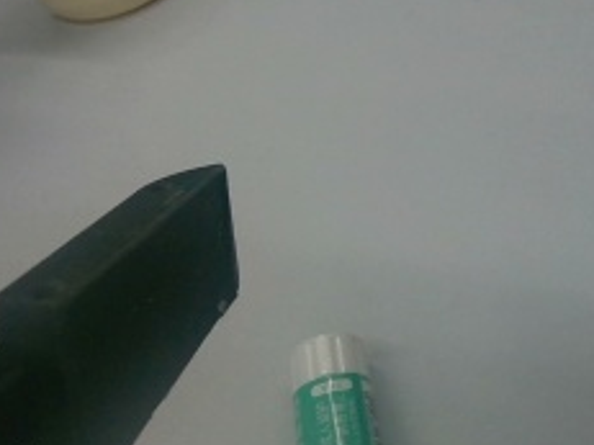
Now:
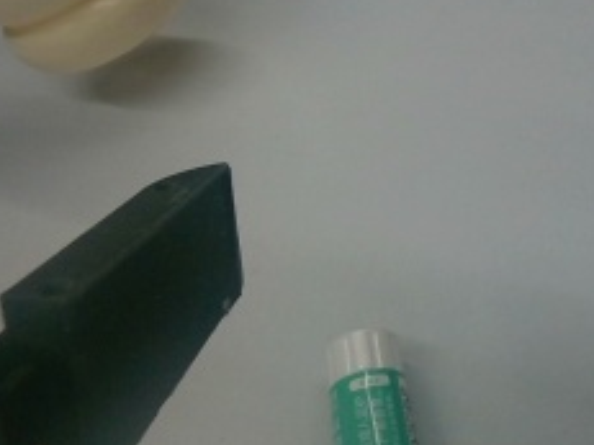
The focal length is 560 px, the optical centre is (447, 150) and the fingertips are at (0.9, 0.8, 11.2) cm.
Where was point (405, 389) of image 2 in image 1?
[369, 393]
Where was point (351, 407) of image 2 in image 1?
[313, 413]
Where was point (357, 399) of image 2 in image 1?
[319, 404]
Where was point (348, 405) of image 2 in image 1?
[310, 410]
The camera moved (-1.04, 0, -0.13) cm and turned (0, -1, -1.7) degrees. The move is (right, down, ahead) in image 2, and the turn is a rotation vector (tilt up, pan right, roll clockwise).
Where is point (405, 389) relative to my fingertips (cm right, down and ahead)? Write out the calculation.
Same point in image 1: (369, 393)
Lens distortion: small
Without the rotation = (369, 393) rotated by (0, 1, 1.7) degrees = (372, 390)
Parallax in x = 372 - 405 = -33 px
Pixels from centre = 372 - 447 = -75 px
Depth = (focal length · move right - pixels from centre · move ahead) / parallax = (560 · (-1.04) - (-75) · (-0.13)) / (-33) = (-582.4 - 9.75) / (-33) = -592.15 / (-33) = 17.9 cm
Right of the camera = (x - centre x) · depth / focal length = (405 - 447) · 17.9 / 560 = -1.3 cm
Down from the camera = (y - centre y) · depth / focal length = (389 - 150) · 17.9 / 560 = 7.6 cm
From the fingertips = (right, down, depth) - fingertips = (-1.3, 7.6, 17.9) - (0.9, 0.8, 11.2) = (-2.2, 6.8, 6.7) cm
If I closed now, would that point be between the fingertips? no
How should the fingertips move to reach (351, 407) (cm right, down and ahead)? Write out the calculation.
Same point in image 1: (313, 413)
Lens distortion: small
Without the rotation = (313, 413) rotated by (0, 1, 1.7) degrees = (316, 408)
Parallax in x = 316 - 351 = -35 px
Pixels from centre = 316 - 447 = -131 px
Depth = (focal length · move right - pixels from centre · move ahead) / parallax = (560 · (-1.04) - (-131) · (-0.13)) / (-35) = (-582.4 - 17.03) / (-35) = -599.43 / (-35) = 17.1 cm
Right of the camera = (x - centre x) · depth / focal length = (351 - 447) · 17.1 / 560 = -2.9 cm
Down from the camera = (y - centre y) · depth / focal length = (407 - 150) · 17.1 / 560 = 7.8 cm
From the fingertips = (right, down, depth) - fingertips = (-2.9, 7.8, 17.1) - (0.9, 0.8, 11.2) = (-3.8, 7.0, 5.9) cm
If I closed now, would that point be between the fingertips? no
